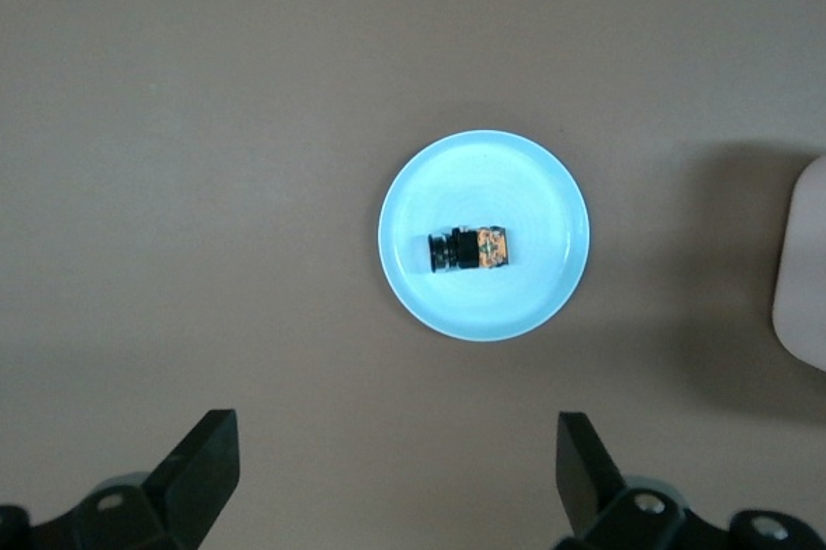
From the lens, the blue plate @ (475,178) is about 489 millimetres away.
You point straight at the blue plate @ (475,178) after moving 49 millimetres to the right and 86 millimetres up.
